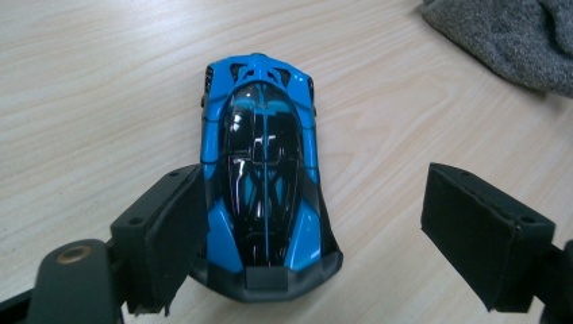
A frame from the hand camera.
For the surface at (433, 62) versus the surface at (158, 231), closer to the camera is the surface at (158, 231).
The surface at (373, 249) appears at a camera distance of 17.3 centimetres.
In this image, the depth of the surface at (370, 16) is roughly 27.0 centimetres.
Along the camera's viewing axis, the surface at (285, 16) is 24.5 centimetres out.
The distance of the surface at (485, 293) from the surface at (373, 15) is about 26.4 centimetres.
